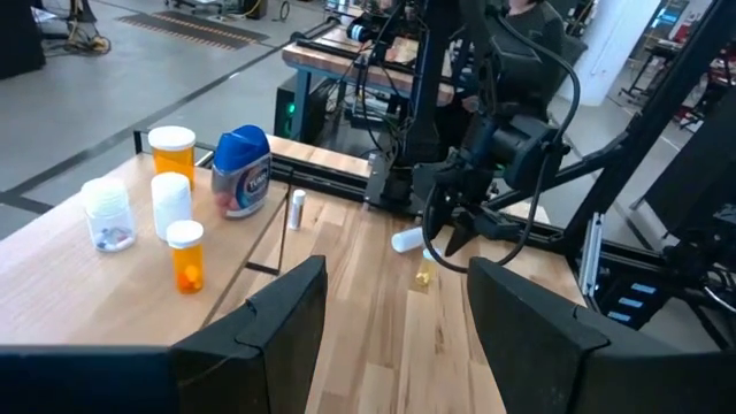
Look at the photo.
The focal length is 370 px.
> What would the camera-frame (x right, y down, z forward) coordinates of the small orange bottle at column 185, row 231 be, in metres, if you shifted the origin to the gripper's fingertips?
(-0.155, -0.002, 0.182)
